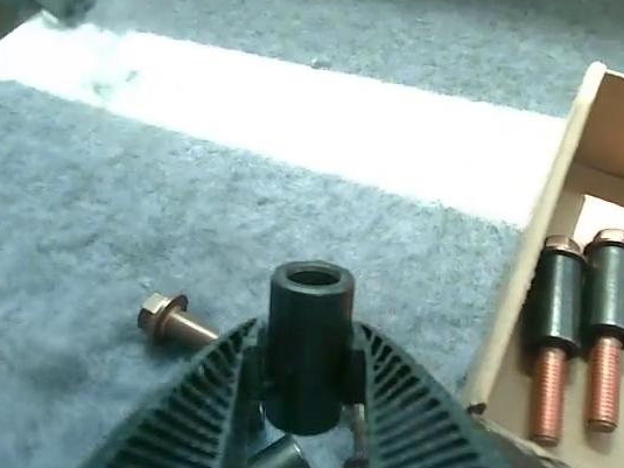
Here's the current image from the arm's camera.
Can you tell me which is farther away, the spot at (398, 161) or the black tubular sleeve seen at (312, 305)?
the spot at (398, 161)

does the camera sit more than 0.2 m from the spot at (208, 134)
yes

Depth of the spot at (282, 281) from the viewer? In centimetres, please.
11.0 cm

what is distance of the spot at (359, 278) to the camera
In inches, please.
8.2 in

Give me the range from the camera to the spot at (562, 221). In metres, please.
0.221 m

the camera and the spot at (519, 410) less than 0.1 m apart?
no

